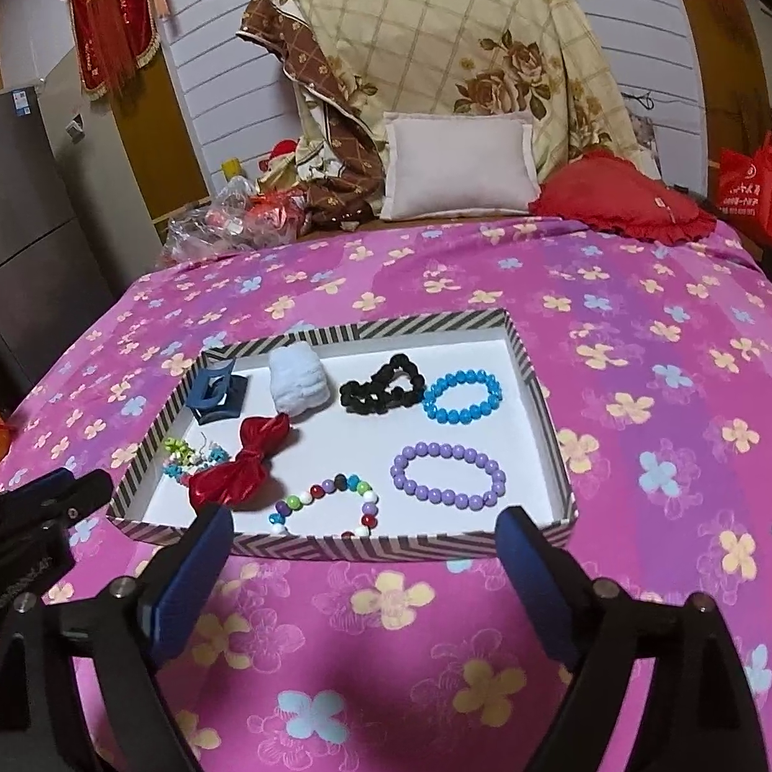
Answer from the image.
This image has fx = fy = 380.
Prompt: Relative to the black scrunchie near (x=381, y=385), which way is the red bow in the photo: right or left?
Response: left

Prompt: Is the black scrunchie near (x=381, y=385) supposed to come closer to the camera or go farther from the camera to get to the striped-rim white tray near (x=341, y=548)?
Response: closer

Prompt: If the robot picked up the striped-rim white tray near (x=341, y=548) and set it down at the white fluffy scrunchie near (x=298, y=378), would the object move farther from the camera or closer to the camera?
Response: farther

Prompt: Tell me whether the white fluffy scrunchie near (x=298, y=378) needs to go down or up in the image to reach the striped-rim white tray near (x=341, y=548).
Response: down

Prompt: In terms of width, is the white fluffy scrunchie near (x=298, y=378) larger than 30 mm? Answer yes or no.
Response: yes

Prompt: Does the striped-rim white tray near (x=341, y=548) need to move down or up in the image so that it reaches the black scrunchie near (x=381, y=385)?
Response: up

